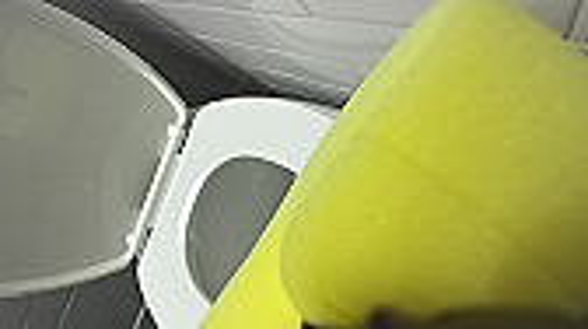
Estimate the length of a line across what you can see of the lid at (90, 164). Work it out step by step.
Physical size ~ 35.8 cm
Edges: (90, 278), (91, 29)
Size in pixels = sqrt((91 - 90)**2 + (278 - 29)**2) = 249 px
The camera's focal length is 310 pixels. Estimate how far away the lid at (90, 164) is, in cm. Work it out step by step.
Distance = focal length * physical size / size in pixels = 310 * 35.8 / 249 = 44.6 cm
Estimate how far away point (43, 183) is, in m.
0.417
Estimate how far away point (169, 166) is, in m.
0.496
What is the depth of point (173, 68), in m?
0.682
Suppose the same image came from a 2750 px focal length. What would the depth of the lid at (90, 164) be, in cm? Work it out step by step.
Distance = focal length * physical size / size in pixels = 2750 * 35.8 / 249 = 395.4 cm
